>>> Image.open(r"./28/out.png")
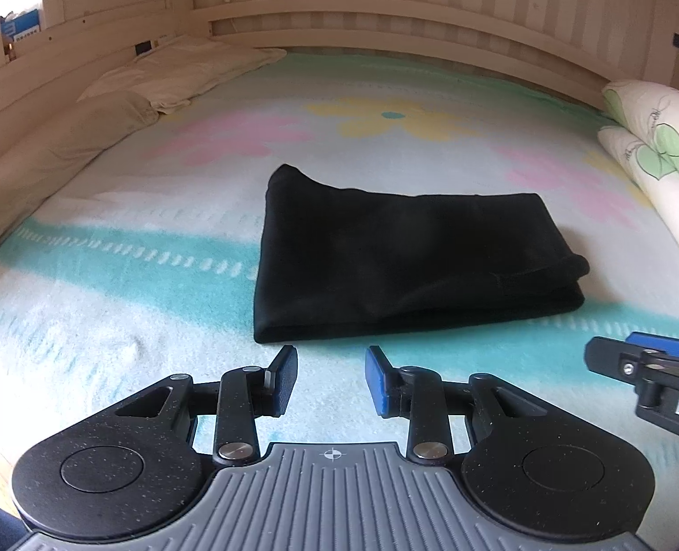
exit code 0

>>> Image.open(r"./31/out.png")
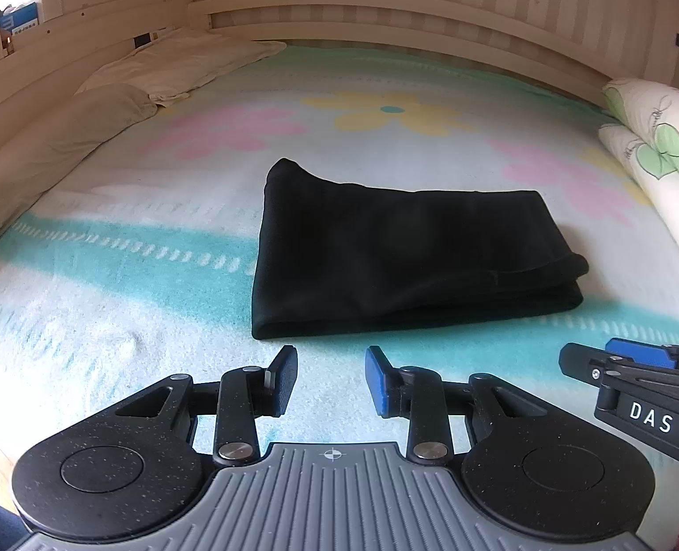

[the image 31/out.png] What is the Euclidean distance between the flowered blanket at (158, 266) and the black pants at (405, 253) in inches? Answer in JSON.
{"estimate_in": 9.8}

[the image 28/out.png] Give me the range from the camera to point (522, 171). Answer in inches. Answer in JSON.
{"estimate_in": 19.3}

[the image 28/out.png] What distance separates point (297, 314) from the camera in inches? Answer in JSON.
{"estimate_in": 9.8}

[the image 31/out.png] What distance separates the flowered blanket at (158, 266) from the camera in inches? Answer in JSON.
{"estimate_in": 12.1}

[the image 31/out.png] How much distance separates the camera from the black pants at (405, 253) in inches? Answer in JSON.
{"estimate_in": 11.5}

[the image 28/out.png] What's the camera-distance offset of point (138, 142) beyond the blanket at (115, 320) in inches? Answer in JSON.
{"estimate_in": 11.7}

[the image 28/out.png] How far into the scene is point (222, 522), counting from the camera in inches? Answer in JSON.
{"estimate_in": 1.6}

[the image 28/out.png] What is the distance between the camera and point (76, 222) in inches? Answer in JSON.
{"estimate_in": 14.8}

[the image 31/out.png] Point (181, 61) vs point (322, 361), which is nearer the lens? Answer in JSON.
{"estimate": "point (322, 361)"}

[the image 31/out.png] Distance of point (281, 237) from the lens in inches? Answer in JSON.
{"estimate_in": 11.9}

